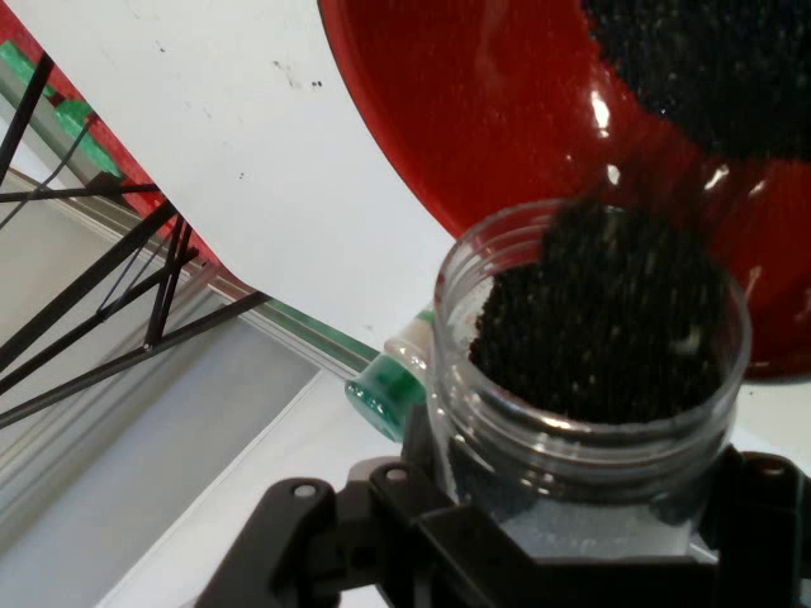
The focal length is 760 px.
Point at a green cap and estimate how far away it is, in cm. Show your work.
Position in the image: (384, 393)
Edges: (366, 419), (411, 374)
Span in pixels = √((411 - 366)² + (419 - 374)²) = 64 px
True span ≈ 3.0 cm
Distance from the camera = focal length · true span / span in pixels = 760 · 3.0 / 64 = 35.6 cm
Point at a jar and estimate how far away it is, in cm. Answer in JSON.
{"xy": [575, 488], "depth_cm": 13.6}
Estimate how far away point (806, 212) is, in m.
0.19
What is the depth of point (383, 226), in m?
0.46
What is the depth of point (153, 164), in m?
0.75
